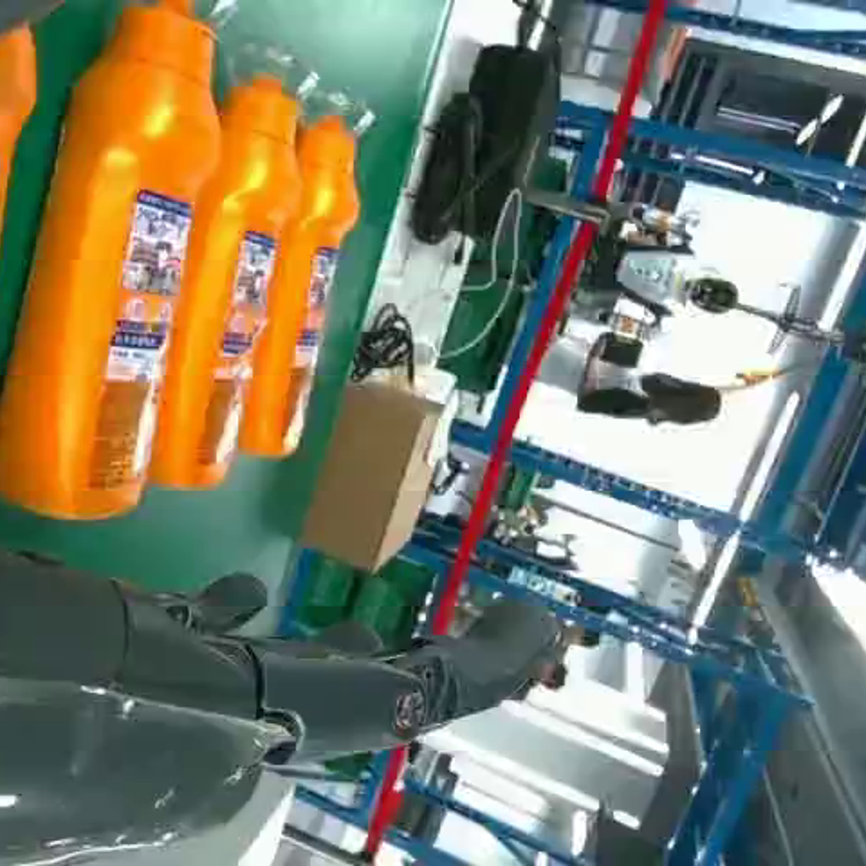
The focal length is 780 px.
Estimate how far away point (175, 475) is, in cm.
52.4
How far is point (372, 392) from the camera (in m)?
1.034
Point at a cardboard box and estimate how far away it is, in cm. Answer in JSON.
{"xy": [376, 469], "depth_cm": 103.1}
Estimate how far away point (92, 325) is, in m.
0.397
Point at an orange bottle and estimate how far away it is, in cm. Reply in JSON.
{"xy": [67, 450], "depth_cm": 40.4}
